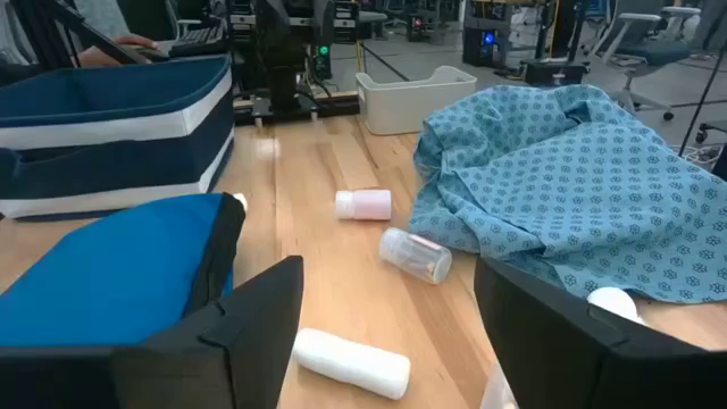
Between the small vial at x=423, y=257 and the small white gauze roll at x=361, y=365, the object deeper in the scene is the small vial.
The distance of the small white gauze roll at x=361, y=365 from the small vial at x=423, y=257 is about 11.6 centimeters.
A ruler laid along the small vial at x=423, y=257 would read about 6.7 centimeters.
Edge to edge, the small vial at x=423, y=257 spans 3.2 centimeters.
